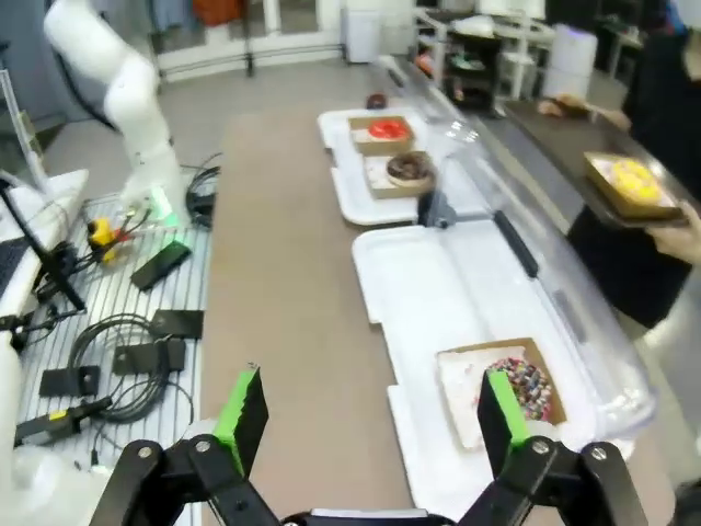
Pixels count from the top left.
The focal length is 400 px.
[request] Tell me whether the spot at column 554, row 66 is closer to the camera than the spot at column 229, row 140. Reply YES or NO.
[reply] NO
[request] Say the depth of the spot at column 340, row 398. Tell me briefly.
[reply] Looks like 48.1 centimeters.
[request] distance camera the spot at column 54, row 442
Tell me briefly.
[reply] 53.3 centimeters, roughly.
